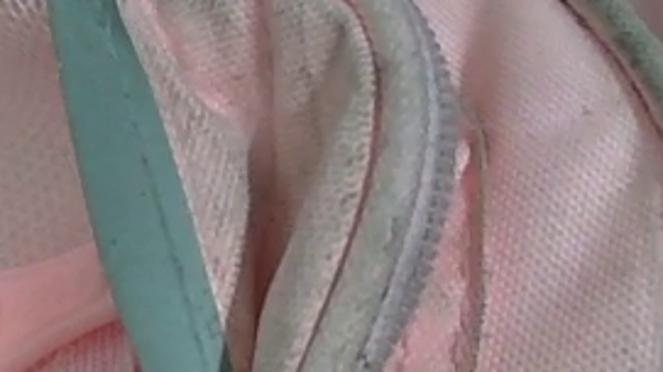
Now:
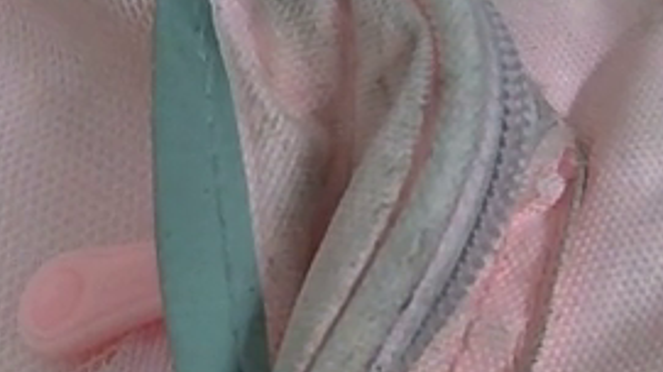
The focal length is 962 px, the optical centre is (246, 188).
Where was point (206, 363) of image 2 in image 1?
moved
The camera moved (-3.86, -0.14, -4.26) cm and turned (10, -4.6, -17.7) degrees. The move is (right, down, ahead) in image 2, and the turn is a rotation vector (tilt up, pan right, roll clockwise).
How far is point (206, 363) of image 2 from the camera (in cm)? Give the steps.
In image 1: it moved, so can't triangulate
Estimated depth: about 8.7 cm
